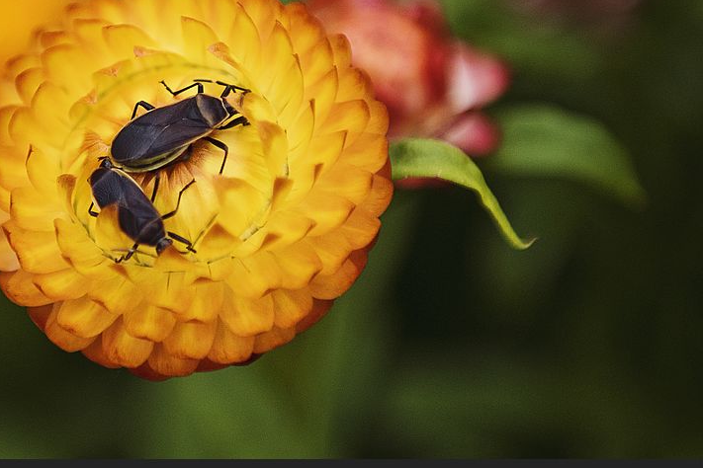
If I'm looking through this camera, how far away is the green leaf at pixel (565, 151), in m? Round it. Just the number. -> 0.17
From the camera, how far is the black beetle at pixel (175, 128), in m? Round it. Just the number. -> 0.15
